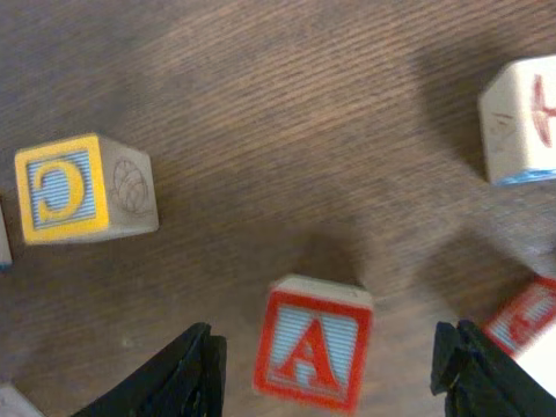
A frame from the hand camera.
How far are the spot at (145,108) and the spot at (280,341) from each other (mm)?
Roughly 107 mm.
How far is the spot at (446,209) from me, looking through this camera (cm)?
12.8 cm from the camera.
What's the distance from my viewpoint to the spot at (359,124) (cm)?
Depth: 13.7 cm.
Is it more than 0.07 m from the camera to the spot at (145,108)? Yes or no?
Yes.
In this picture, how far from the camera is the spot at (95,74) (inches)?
It's roughly 6.4 in from the lens.
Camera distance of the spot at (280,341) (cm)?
10.4 cm.
